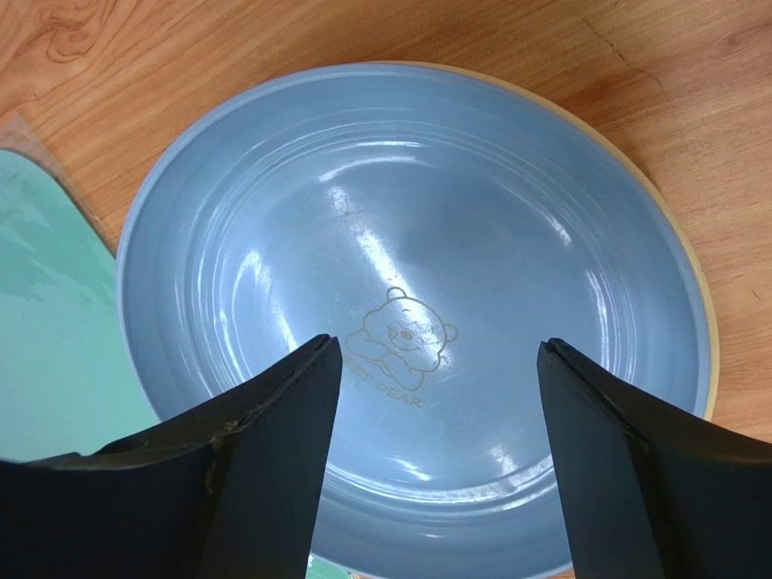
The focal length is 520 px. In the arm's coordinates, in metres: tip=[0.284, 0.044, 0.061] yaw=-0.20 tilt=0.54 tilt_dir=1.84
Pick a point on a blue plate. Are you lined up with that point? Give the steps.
Blue plate: at (388, 206)
Where the gripper would land: (462, 299)
Offset right in the image ~ -0.024 m
Offset up in the image ~ 0.032 m
Image right, in the arm's axes = (cos(yaw), sin(yaw)) = (cos(-0.20), sin(-0.20)) = (0.980, -0.199)
Image up, in the arm's axes = (-sin(yaw), cos(yaw)) = (0.199, 0.980)
Move = offset right * image right + offset up * image up = -0.024 * (0.980, -0.199) + 0.032 * (0.199, 0.980) = (-0.017, 0.036) m
Goal = tip + move = (0.284, 0.044) + (-0.017, 0.036) = (0.267, 0.080) m
Distance to move = sqrt((-0.017)**2 + 0.036**2) = 0.040 m
Lined up (within 0.02 m)? 0.040 >= 0.02, so no
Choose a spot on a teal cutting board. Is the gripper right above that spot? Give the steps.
Teal cutting board: at (34, 391)
Where the gripper would land: (462, 299)
Offset right in the image ~ -0.254 m
Offset up in the image ~ -0.093 m
Image right, in the arm's axes = (cos(yaw), sin(yaw)) = (cos(-0.20), sin(-0.20)) = (0.980, -0.199)
Image up, in the arm's axes = (-sin(yaw), cos(yaw)) = (0.199, 0.980)
Move = offset right * image right + offset up * image up = -0.254 * (0.980, -0.199) + (-0.093) * (0.199, 0.980) = (-0.267, -0.041) m
Goal = tip + move = (0.284, 0.044) + (-0.267, -0.041) = (0.017, 0.003) m
Distance to move = sqrt((-0.267)**2 + (-0.041)**2) = 0.270 m
Lined up (within 0.02 m)? 0.270 >= 0.02, so no
